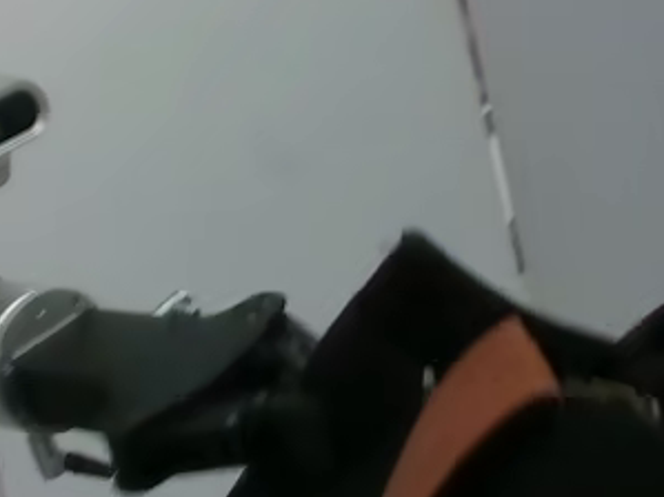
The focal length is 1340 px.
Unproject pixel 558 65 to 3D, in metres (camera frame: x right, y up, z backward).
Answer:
(0.157, 0.127, -0.927)

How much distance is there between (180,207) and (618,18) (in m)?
0.321

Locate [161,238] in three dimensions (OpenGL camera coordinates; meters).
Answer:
(-0.118, 0.007, -0.928)

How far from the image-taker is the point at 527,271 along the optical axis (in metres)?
1.020

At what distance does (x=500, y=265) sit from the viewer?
1.016 m

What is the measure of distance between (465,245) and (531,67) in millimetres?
143

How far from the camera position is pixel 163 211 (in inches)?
36.64

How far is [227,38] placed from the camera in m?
0.959

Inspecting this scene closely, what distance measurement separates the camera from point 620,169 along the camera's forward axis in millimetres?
890

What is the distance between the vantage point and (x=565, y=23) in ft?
2.988

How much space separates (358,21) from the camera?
3.261 ft

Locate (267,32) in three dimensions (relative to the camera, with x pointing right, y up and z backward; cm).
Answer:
(-4.7, 15.7, -96.9)

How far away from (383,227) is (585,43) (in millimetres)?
201

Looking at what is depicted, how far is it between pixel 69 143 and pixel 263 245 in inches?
5.99

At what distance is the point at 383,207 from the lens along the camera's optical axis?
98.8cm

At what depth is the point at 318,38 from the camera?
0.982 metres
